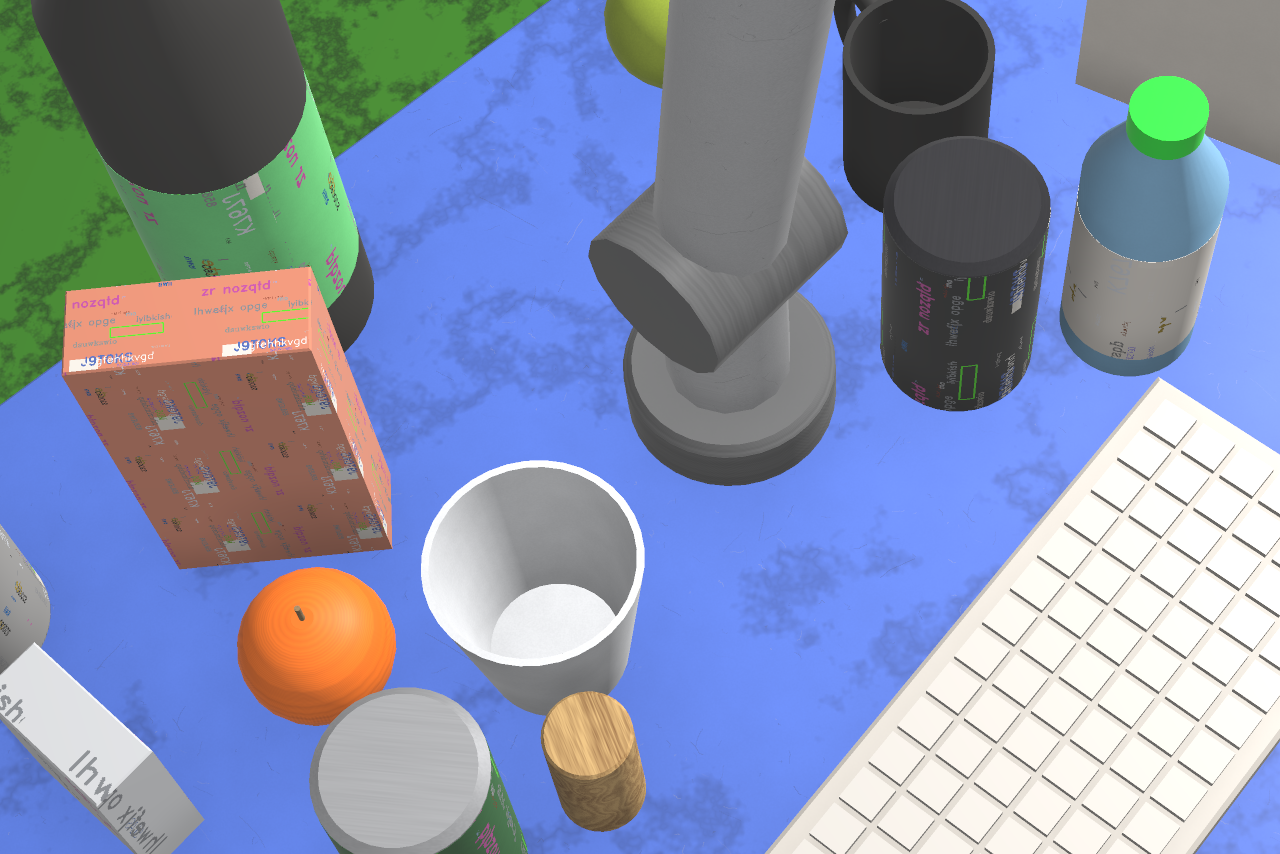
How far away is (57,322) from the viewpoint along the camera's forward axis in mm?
2191

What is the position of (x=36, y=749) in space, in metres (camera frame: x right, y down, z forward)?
(-0.230, 0.123, 0.919)

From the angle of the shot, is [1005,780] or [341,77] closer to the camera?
[1005,780]

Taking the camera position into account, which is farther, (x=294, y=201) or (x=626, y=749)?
(x=294, y=201)

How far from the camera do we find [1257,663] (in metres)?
0.967

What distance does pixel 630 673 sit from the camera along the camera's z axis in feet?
3.295

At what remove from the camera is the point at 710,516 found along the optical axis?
1.034 meters

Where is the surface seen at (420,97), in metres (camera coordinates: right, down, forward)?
(-0.104, -0.157, 1.147)

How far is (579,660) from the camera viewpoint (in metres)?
0.922

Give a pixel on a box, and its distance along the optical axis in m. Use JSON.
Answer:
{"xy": [231, 416], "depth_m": 0.922}

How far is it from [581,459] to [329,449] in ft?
0.456

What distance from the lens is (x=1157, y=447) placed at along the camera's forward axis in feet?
3.327

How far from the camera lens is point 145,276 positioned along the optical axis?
2206 mm

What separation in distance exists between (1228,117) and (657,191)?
0.324 meters

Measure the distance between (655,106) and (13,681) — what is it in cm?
40.6

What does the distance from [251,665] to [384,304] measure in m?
0.202

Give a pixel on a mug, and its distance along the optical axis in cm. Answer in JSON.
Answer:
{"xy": [909, 74], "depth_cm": 110.0}

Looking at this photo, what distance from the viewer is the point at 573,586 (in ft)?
3.346

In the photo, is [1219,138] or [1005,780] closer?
[1005,780]
